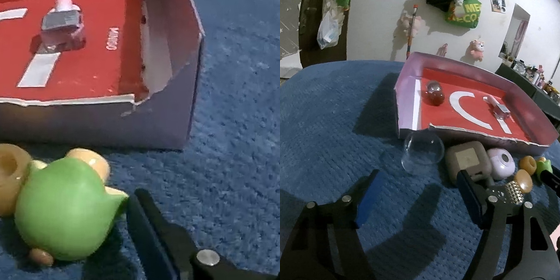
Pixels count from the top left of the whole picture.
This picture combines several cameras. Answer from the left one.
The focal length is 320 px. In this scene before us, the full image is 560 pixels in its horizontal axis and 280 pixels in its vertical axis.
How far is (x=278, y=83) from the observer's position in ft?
0.717

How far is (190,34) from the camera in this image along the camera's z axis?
5.88 inches

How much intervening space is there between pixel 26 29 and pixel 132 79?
0.132 meters

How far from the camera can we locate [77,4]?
291mm

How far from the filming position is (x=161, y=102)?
14.1 cm

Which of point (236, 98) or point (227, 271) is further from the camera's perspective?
point (236, 98)

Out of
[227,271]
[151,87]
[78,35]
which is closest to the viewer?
[227,271]

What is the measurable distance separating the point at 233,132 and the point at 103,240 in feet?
0.333

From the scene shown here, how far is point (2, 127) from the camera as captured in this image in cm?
15.5

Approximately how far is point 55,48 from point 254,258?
202 mm

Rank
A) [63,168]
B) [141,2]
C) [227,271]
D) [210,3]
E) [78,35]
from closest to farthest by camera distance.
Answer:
[227,271], [63,168], [78,35], [141,2], [210,3]

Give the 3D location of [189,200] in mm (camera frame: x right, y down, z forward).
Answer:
(25, 29, 152)

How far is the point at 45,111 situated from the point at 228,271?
105 mm

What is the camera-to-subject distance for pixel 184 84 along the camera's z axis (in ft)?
0.450

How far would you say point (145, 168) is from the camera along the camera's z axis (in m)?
0.164

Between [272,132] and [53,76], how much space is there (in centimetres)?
15.0

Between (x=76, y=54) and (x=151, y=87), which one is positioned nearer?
(x=151, y=87)

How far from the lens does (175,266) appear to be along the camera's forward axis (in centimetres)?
7.9

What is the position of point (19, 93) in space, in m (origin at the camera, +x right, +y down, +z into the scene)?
(-0.079, -0.031, 0.199)

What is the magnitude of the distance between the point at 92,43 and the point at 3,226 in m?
0.164

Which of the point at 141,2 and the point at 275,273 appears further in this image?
the point at 141,2

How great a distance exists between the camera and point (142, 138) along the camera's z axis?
163mm

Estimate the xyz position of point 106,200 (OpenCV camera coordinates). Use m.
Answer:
(-0.012, 0.024, 0.122)
